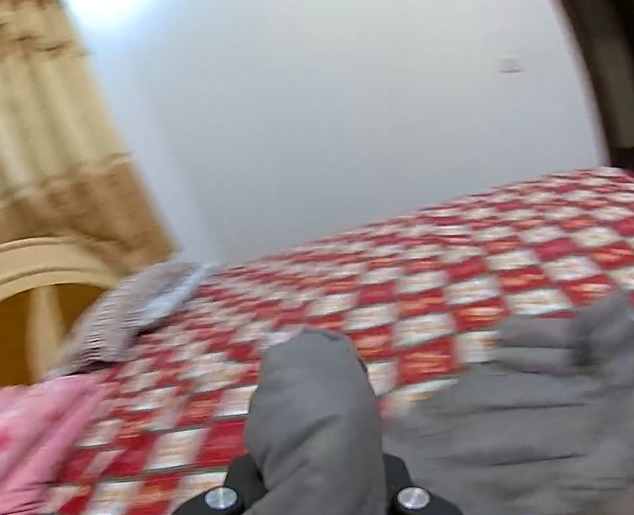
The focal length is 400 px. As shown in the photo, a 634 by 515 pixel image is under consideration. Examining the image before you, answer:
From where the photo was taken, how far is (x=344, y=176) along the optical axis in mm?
2209

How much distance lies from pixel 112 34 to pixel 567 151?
2.892 meters

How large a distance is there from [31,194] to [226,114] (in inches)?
49.85

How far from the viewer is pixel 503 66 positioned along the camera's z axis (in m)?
1.819

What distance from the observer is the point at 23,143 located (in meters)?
1.268

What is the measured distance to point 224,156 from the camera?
230.6 centimetres

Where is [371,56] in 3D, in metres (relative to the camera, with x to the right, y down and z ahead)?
(0.290, -1.112, 1.960)

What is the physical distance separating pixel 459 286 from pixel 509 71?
1.761m

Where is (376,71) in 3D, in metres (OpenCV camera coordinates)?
(0.317, -1.033, 1.982)

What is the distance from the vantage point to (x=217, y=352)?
823mm

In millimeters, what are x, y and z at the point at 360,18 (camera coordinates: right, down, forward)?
(232, -1334, 1892)

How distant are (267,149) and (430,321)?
1847 mm

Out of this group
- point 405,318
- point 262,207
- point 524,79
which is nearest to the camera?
point 405,318

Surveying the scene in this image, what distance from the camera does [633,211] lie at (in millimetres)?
681

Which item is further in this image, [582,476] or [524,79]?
[524,79]

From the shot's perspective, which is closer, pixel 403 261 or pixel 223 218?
pixel 403 261

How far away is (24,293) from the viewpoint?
1122mm

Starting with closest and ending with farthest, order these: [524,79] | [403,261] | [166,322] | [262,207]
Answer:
[403,261], [166,322], [524,79], [262,207]

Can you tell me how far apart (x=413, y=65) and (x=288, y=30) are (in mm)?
717

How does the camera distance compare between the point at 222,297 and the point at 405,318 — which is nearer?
the point at 405,318

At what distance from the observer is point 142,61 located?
2.165 meters

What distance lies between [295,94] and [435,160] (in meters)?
0.853

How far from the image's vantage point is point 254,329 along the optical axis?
868 millimetres
